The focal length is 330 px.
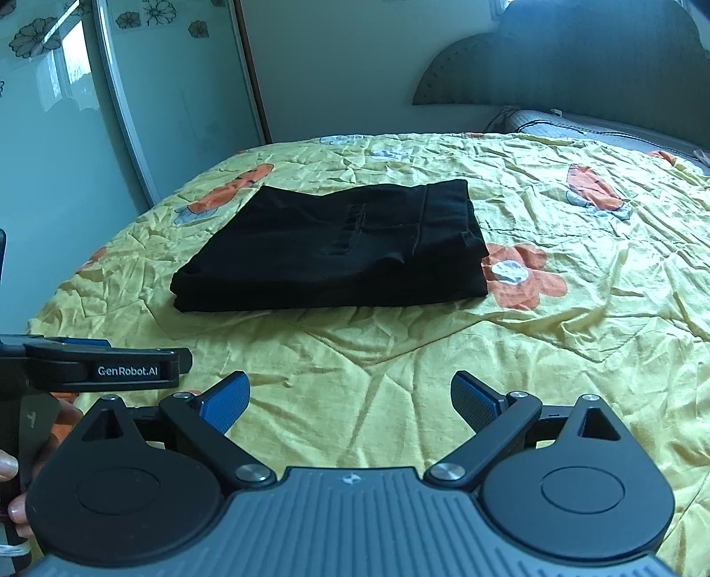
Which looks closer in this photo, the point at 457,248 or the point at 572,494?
the point at 572,494

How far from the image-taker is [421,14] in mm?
1009

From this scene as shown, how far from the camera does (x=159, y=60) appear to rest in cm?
81.9

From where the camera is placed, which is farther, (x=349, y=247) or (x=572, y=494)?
(x=349, y=247)

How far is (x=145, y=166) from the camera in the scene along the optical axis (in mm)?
875

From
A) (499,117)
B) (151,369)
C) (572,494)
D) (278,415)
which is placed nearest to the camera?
(572,494)

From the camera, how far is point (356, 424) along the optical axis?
0.614 ft

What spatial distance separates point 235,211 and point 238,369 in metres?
0.317

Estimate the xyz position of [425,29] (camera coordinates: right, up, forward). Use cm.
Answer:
(31.3, 112.8, 104.9)

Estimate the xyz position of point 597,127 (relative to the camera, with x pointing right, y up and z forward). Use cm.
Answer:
(92.4, 63.5, 87.5)

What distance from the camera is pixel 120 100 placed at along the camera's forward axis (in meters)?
0.708

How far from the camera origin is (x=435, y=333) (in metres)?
0.234

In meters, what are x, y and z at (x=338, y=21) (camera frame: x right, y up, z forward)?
(-0.058, 1.222, 1.112)

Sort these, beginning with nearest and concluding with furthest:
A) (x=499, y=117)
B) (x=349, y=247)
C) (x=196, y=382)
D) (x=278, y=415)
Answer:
(x=278, y=415)
(x=196, y=382)
(x=349, y=247)
(x=499, y=117)

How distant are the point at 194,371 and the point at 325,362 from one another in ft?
0.345

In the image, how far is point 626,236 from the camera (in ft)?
0.949

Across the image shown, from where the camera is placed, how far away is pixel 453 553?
1.45 inches

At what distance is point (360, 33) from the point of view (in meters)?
1.130

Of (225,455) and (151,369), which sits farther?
(151,369)

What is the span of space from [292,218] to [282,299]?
0.388ft

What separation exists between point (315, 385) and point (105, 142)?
1.048m

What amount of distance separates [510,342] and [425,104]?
1386 millimetres

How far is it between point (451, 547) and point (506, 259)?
0.962ft
